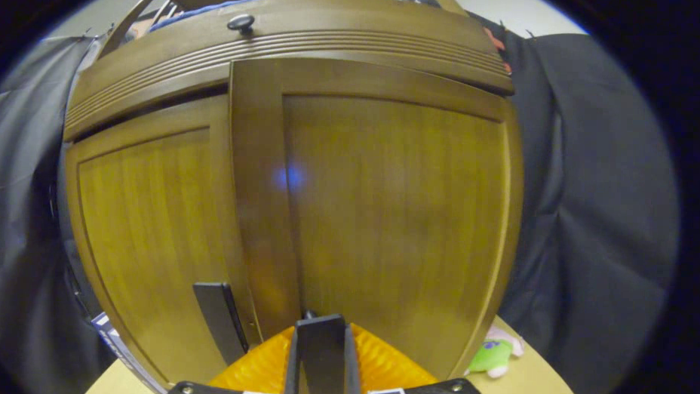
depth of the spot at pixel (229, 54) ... 16 centimeters
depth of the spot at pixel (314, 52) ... 17 centimeters
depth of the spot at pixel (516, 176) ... 23 centimeters
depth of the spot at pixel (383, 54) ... 17 centimeters
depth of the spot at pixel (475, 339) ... 28 centimeters
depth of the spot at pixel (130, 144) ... 16 centimeters
